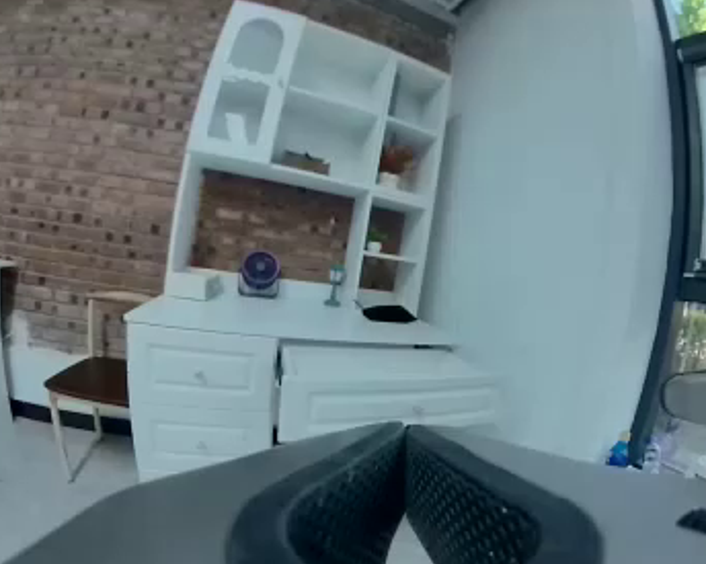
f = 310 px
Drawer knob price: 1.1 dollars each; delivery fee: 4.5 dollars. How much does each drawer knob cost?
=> 1.1 dollars
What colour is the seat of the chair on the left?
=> The seat of the chair is dark brown.
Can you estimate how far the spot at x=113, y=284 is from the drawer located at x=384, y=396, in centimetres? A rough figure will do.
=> 131 centimeters
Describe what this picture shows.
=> A gripper points toward a desk with drawers and a tall shelving unit against a brick wall, with a chair to the left and a window to the right.
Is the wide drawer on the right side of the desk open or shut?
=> Open
